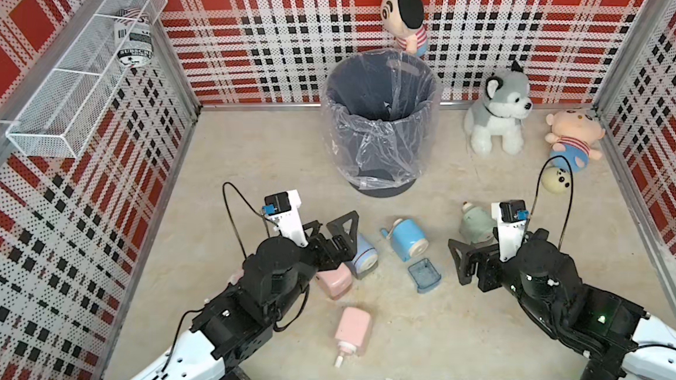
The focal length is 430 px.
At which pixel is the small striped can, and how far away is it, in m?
(134, 46), 0.779 m
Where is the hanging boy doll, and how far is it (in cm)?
(409, 31), 94.6 cm
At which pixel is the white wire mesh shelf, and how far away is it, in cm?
(105, 49), 81.6 cm
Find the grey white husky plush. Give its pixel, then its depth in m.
(500, 113), 1.026 m
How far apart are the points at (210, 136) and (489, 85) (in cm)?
75.5
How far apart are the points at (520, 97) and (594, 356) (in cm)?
60.6
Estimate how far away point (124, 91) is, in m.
0.962
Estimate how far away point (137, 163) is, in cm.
100.3
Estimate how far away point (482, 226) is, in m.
0.902
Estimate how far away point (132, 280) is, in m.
0.958
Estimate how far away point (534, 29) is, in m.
1.104
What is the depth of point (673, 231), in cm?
99.5
